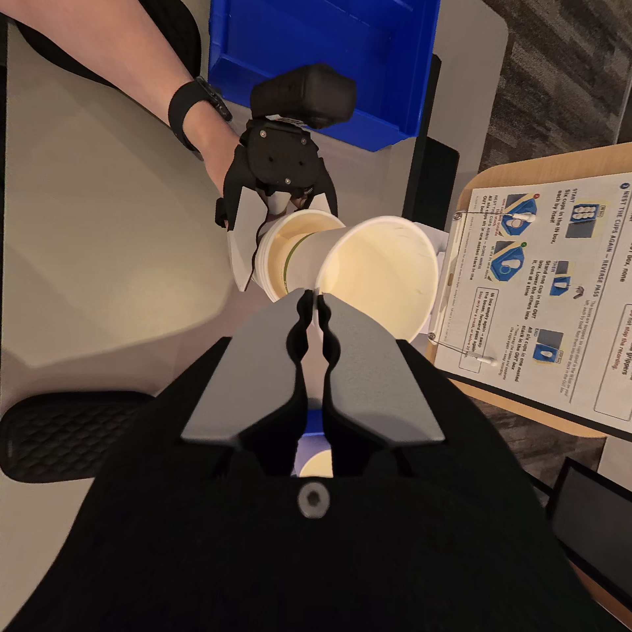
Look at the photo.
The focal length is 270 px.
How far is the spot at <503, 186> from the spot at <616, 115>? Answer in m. Around 2.869 m
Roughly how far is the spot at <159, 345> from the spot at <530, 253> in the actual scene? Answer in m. Around 0.544 m
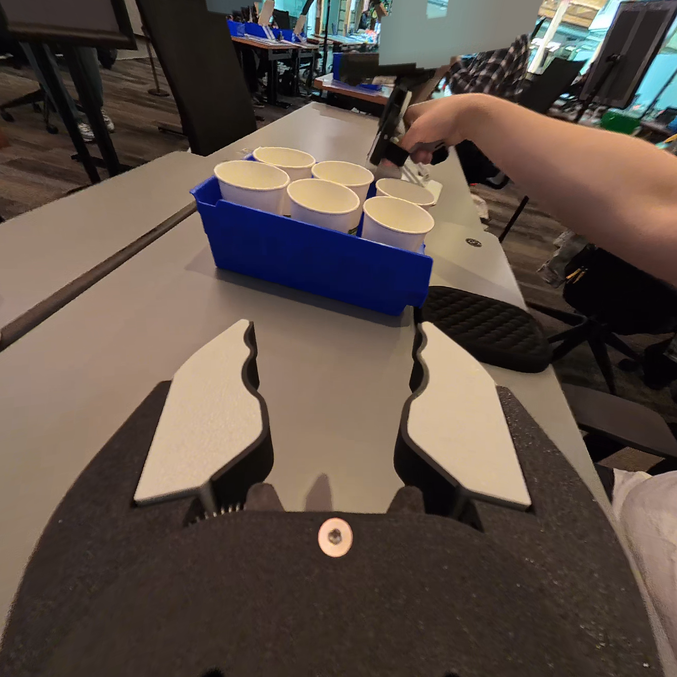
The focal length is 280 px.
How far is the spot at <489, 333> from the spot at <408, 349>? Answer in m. Around 0.114 m
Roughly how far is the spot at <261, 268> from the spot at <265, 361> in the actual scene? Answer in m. Around 0.138 m
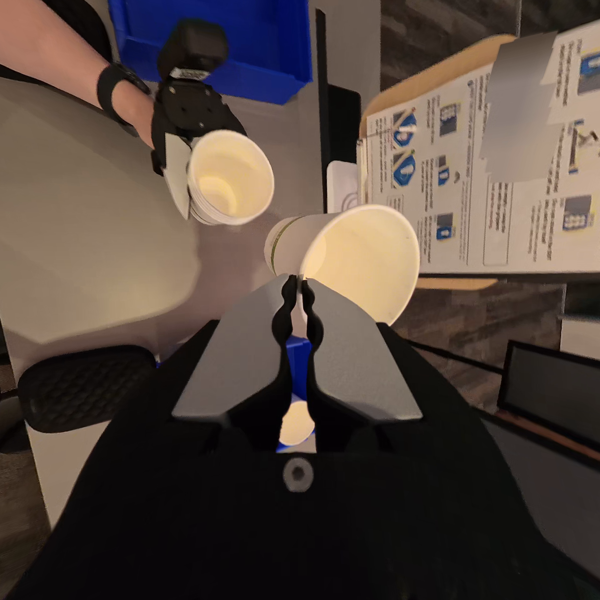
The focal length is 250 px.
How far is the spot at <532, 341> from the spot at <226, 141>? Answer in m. Around 3.630 m
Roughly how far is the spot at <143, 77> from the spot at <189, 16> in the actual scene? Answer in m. Around 0.142 m
